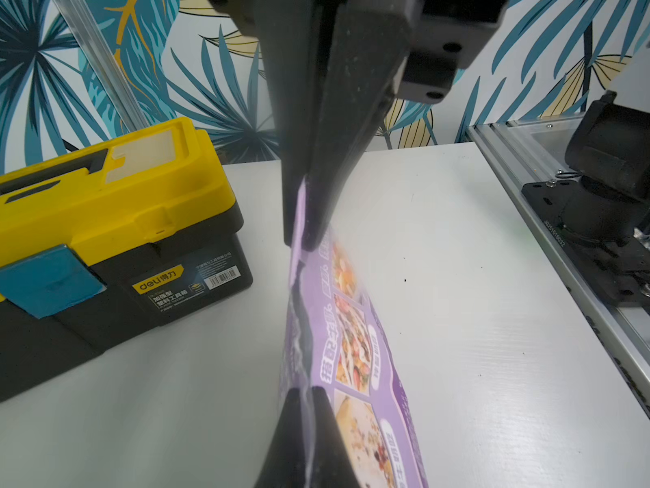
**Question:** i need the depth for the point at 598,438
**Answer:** 23.2cm

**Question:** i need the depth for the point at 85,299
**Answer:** 25.2cm

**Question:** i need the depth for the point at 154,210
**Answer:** 24.4cm

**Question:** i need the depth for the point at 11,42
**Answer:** 38.9cm

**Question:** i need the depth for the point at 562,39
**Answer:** 50.2cm

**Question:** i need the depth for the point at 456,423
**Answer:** 24.5cm

